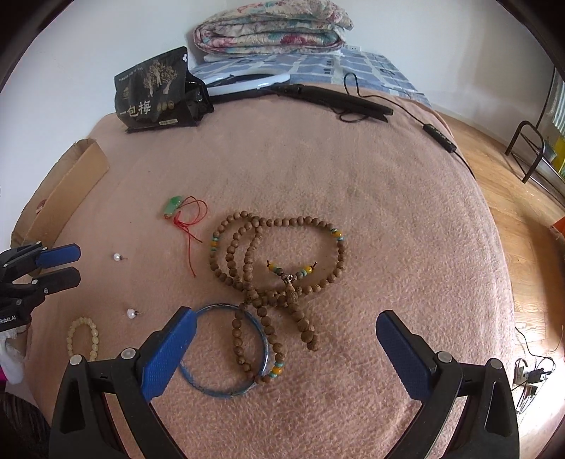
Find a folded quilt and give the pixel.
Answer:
(272, 28)

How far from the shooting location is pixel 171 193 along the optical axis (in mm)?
223

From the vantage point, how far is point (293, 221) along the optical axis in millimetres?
185

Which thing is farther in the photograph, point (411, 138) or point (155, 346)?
point (411, 138)

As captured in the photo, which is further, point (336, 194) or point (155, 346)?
point (336, 194)

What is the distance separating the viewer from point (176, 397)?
118mm

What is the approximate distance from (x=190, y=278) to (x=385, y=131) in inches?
12.70

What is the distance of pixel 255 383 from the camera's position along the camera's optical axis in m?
0.124

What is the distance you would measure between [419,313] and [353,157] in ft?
0.611

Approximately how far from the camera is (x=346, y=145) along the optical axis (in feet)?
0.819

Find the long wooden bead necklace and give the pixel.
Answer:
(275, 261)

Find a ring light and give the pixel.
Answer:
[247, 80]

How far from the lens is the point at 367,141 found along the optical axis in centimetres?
25.5

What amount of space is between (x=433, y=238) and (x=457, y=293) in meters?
0.058

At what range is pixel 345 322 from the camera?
0.470ft

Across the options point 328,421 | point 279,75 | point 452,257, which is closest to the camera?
point 328,421

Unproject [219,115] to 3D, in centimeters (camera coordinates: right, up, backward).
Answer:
(-11.4, 23.2, -32.6)

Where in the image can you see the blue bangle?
(222, 349)

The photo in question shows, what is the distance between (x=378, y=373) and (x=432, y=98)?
1.756 meters

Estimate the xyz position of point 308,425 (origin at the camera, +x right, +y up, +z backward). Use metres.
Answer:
(0.017, -0.120, -0.107)

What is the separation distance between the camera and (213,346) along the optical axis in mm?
140
